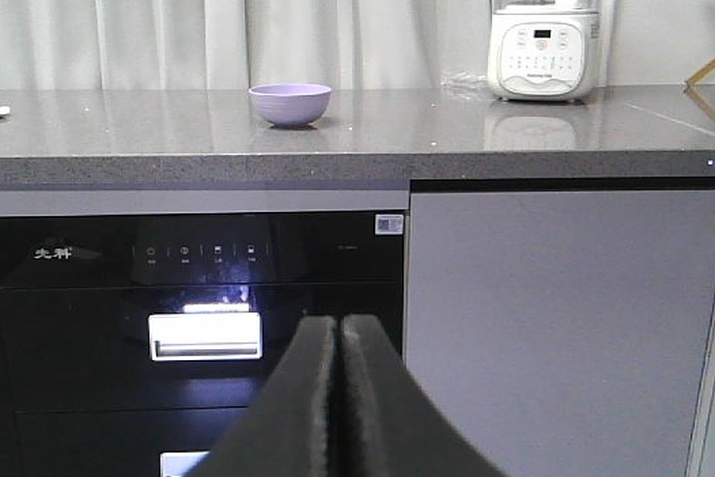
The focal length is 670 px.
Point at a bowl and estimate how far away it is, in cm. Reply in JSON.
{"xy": [284, 103], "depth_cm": 103.8}
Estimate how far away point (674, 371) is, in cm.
104.8
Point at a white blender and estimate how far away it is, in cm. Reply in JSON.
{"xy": [545, 45], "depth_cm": 124.7}
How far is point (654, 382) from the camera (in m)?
1.054
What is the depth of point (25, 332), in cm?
99.6
